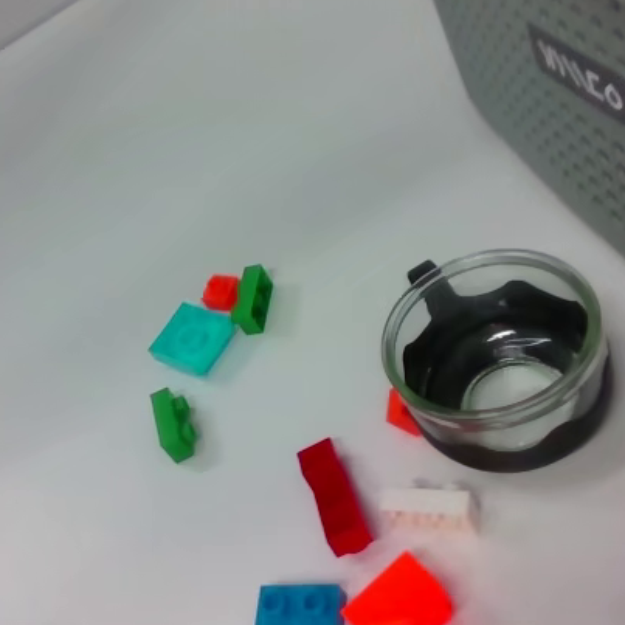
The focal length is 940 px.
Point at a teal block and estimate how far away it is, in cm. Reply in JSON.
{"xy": [197, 334], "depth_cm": 44.5}
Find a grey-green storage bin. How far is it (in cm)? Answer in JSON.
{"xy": [573, 41], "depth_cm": 29.8}
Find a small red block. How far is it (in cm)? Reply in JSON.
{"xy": [222, 287], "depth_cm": 45.6}
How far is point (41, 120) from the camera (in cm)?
67.6
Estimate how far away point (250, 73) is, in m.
0.589
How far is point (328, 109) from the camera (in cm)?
52.7
